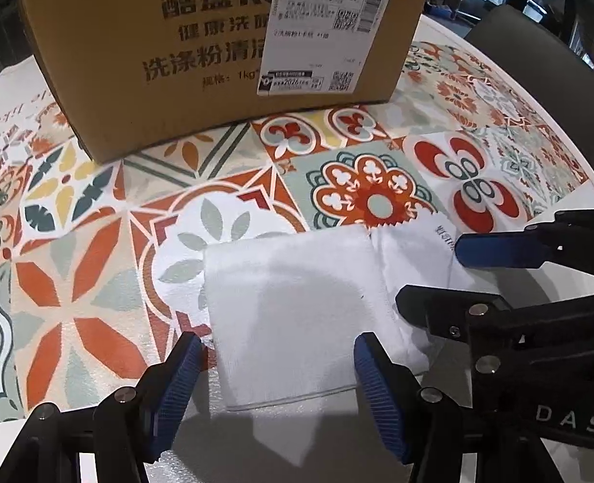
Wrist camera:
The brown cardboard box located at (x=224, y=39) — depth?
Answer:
about 5.0 inches
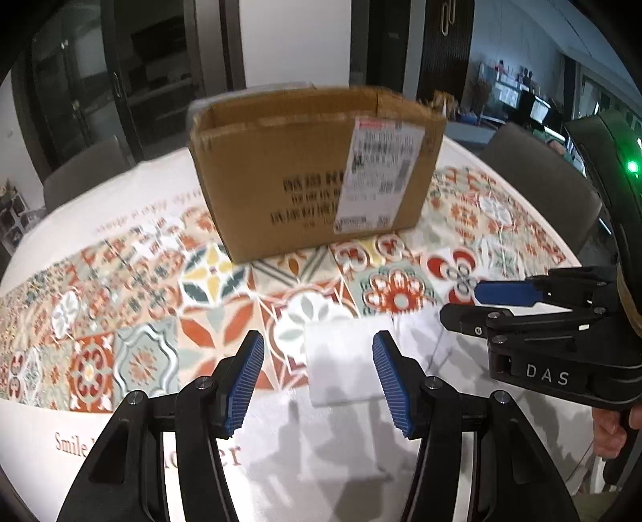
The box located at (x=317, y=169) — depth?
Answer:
about 7.7 inches
